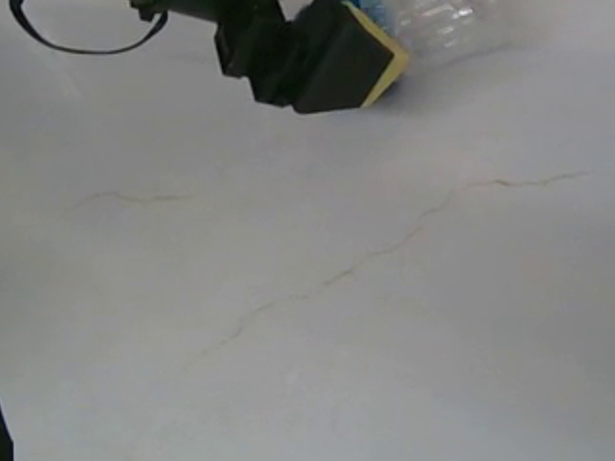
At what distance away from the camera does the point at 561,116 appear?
0.418 metres

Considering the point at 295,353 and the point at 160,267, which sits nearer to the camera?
the point at 295,353

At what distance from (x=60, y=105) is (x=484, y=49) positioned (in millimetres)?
313

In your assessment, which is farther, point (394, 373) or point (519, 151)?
point (519, 151)

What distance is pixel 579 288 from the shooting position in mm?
355

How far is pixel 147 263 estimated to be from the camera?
1.472ft

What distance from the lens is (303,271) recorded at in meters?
0.412

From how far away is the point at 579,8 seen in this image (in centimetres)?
46.3

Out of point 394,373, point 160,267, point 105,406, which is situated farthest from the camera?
point 160,267

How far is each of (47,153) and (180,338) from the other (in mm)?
204

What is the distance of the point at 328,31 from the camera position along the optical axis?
0.366 meters

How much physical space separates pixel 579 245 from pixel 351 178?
0.443 ft

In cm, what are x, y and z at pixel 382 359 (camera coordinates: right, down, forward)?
(3.6, 6.1, 36.7)

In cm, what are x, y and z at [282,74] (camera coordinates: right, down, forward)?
(-1.2, -7.9, 38.0)

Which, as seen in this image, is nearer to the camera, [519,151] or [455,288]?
[455,288]

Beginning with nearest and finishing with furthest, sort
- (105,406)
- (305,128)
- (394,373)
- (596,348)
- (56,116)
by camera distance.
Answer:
(596,348)
(394,373)
(105,406)
(305,128)
(56,116)

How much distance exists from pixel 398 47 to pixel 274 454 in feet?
0.692

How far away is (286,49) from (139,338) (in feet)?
0.567

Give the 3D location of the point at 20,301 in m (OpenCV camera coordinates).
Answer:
(-0.168, 0.041, 0.462)

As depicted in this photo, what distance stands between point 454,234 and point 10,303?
26.3cm

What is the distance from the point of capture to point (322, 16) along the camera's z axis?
0.365 metres

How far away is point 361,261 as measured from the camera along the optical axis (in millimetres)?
403

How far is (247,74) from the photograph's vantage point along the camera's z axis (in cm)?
38.9
